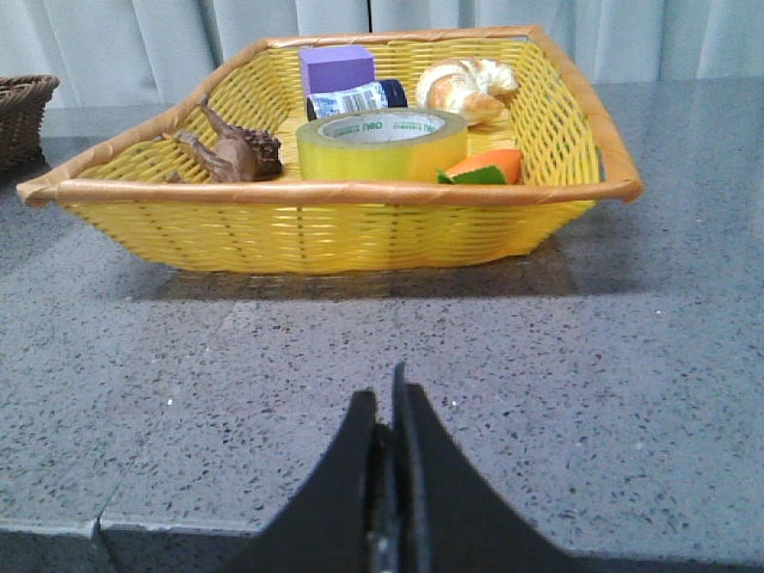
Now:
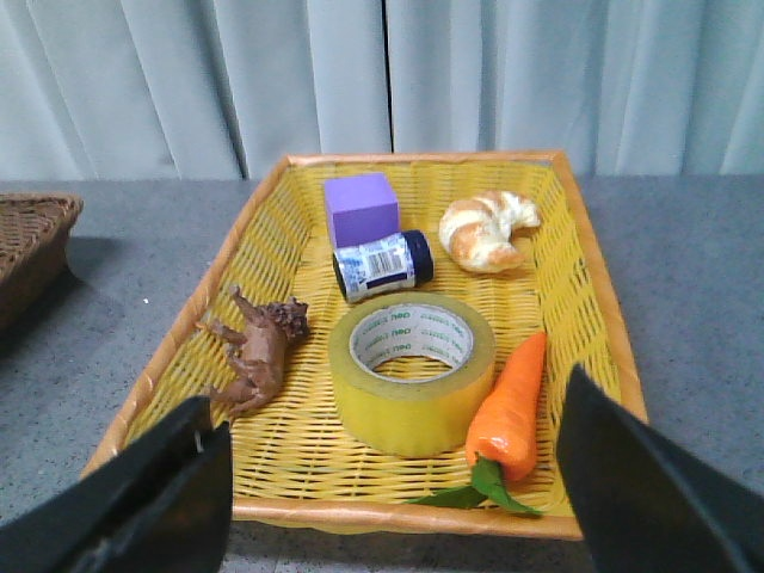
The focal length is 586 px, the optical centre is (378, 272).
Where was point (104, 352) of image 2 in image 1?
hidden
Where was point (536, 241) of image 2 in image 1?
[513, 105]
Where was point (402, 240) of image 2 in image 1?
[378, 84]
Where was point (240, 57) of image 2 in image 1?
out of view
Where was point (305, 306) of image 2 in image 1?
[277, 141]
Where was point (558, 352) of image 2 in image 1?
[533, 156]
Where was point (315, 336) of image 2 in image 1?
[288, 172]
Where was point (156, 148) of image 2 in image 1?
[140, 73]
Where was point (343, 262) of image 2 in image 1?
[316, 100]
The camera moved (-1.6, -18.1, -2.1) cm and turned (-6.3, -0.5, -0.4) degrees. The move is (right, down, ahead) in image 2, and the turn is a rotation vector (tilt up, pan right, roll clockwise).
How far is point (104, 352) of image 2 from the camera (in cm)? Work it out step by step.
Same point in image 1: hidden, so can't triangulate
Estimated depth ≈ 48.7 cm
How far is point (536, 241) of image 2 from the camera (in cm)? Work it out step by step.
Same point in image 1: (513, 105)
Lens distortion: small
Without the rotation = (513, 105) rotated by (6.3, 0.5, 0.4) degrees = (525, 33)
Disparity in y = 33 - 241 = -208 px
Pixels from centre = 33 - 272 = -239 px
Depth = (focal length * move down - pixels from centre * move ahead) / disparity = (586 * (-18.1) - (-239) * (-2.1)) / (-208) = (-10606.6 - 501.9) / (-208) = -11108.5 / (-208) = 53.4 cm
